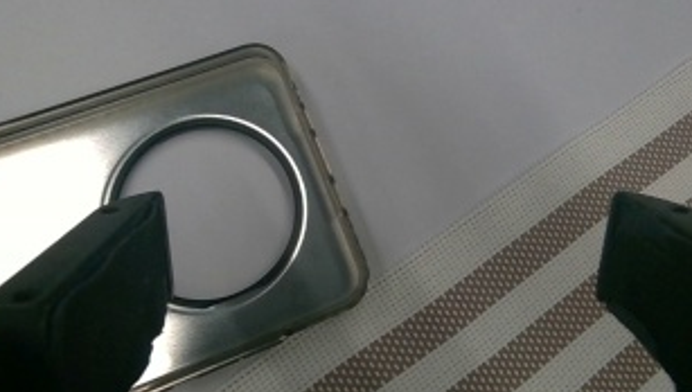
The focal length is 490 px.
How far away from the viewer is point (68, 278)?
6.5cm

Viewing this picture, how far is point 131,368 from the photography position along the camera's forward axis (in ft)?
0.263

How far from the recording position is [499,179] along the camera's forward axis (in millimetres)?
157

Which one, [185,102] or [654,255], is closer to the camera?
[654,255]

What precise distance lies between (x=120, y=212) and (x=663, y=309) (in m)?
0.088

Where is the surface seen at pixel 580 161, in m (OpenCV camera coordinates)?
(0.077, -0.012, 0.161)

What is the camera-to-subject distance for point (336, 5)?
161 mm

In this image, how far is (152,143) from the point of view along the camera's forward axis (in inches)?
5.63

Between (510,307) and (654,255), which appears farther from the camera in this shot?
(510,307)

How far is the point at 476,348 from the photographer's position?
144 millimetres

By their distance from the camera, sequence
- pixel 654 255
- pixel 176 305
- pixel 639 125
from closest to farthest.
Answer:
1. pixel 654 255
2. pixel 176 305
3. pixel 639 125

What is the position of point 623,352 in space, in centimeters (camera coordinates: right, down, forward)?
(8.4, 4.7, 15.0)

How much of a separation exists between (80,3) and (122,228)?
106mm

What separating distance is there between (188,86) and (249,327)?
74 millimetres

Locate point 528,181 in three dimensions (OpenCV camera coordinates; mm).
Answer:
(58, -5, 157)

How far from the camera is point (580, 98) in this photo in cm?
16.7

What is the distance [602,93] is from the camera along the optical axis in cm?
16.8

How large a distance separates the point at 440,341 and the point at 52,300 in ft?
0.355

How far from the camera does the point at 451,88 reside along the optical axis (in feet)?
0.527

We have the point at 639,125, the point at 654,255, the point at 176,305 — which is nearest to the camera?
the point at 654,255

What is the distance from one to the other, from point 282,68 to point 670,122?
0.439ft

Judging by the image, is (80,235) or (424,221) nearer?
(80,235)

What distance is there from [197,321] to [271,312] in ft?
0.067
